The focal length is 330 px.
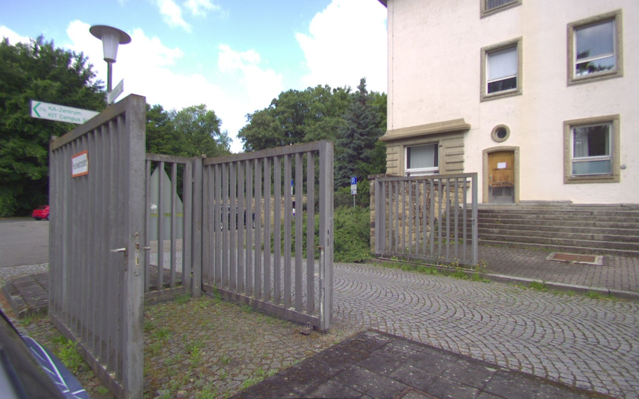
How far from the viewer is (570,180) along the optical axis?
12.0 m

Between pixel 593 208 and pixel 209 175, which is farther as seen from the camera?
pixel 593 208

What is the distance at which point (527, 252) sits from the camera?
9.48 metres

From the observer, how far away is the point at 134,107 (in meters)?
2.18

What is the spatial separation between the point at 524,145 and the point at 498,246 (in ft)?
16.5

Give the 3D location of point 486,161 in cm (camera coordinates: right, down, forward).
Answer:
(720, -149, 1387)

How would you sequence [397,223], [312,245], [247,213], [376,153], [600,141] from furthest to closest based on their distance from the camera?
[376,153], [600,141], [312,245], [397,223], [247,213]

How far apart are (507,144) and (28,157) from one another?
137 feet

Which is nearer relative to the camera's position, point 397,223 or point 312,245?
point 397,223

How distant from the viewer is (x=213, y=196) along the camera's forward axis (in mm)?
5389

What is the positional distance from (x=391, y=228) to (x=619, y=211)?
6742mm

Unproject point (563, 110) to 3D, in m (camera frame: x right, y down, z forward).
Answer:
(9.13, -3.11, 12.17)

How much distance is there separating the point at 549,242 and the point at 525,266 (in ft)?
8.42

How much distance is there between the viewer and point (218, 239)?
522 cm

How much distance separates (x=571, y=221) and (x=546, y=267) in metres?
3.53

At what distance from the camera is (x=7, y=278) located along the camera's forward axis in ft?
22.9

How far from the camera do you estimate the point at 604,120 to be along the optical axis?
11.5m

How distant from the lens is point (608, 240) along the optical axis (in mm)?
9063

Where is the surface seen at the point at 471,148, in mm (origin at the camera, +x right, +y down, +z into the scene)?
(6772, -2086, 14316)

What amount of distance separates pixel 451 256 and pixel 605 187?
762 centimetres

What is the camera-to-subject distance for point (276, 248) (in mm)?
11521

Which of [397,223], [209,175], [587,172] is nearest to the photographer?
[209,175]
